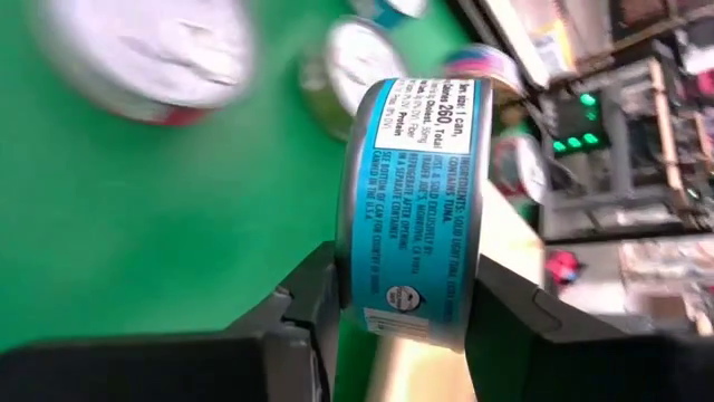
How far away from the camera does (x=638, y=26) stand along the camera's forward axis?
3.308 meters

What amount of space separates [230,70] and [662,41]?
4299 millimetres

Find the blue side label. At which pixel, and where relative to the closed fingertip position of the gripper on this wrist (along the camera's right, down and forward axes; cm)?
(418, 280), offset (0.5, 0.1, -2.2)

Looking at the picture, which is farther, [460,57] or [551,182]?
[551,182]

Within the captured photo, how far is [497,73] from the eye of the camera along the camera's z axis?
30.8 centimetres

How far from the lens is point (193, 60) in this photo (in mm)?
164

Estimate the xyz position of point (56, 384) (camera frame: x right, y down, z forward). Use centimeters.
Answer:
(-3.1, 1.9, 3.7)

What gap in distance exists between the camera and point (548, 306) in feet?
0.219

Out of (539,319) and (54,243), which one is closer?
(539,319)

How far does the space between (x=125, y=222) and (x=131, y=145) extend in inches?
1.42

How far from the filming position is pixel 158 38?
6.12 inches

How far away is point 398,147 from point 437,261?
2.8cm

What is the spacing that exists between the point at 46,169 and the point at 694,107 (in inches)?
155.33

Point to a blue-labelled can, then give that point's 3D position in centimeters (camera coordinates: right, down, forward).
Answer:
(415, 190), at (1.4, -0.2, 8.4)

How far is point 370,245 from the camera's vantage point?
0.289ft

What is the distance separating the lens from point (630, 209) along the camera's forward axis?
2.893 metres

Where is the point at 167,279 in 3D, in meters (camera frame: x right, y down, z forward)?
(-0.088, 0.038, 0.171)

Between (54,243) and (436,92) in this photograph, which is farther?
(54,243)

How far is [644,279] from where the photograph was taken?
3594 millimetres
